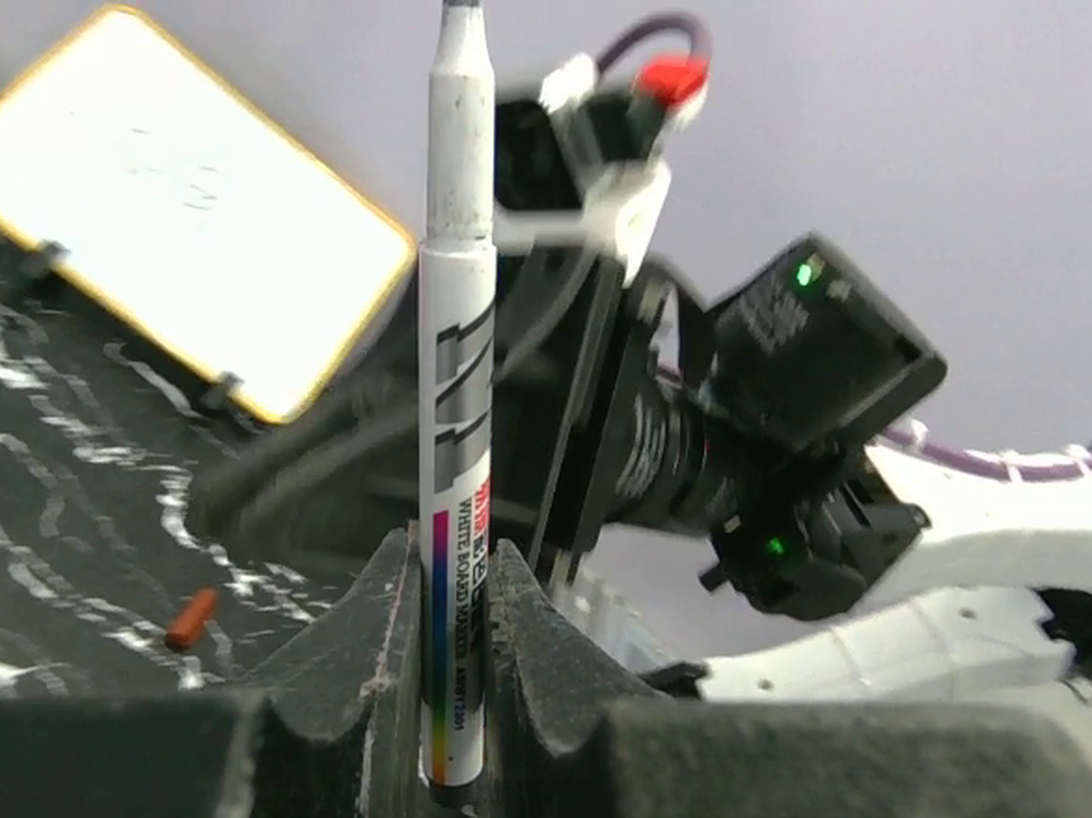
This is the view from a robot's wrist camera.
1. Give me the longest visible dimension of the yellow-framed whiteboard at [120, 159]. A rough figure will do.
30 cm.
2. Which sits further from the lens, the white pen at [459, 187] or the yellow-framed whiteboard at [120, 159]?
The yellow-framed whiteboard.
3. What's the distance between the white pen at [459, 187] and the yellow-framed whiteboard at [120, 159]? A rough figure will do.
58 cm.
